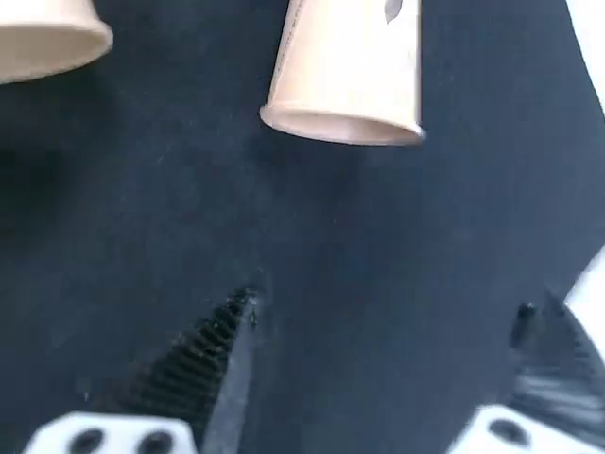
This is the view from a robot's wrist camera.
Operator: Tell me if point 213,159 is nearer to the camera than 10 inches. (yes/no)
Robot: Yes.
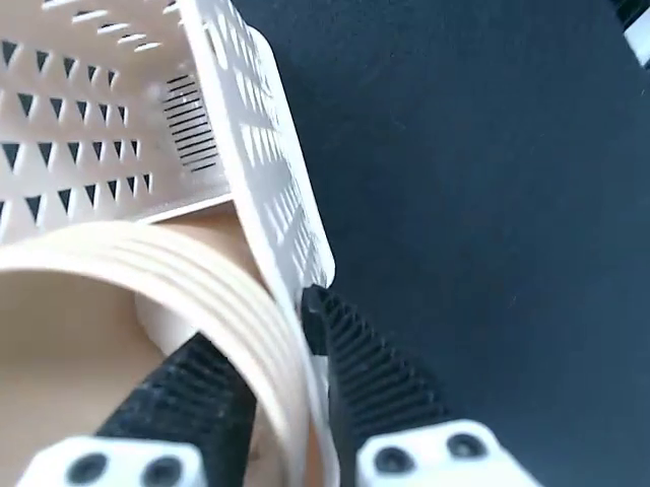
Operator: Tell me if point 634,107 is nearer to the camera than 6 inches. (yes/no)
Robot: No.
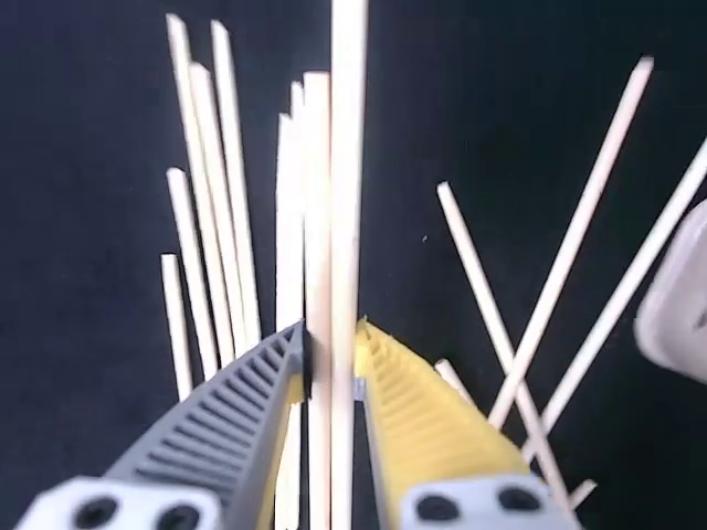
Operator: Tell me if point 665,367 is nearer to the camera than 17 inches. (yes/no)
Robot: Yes.
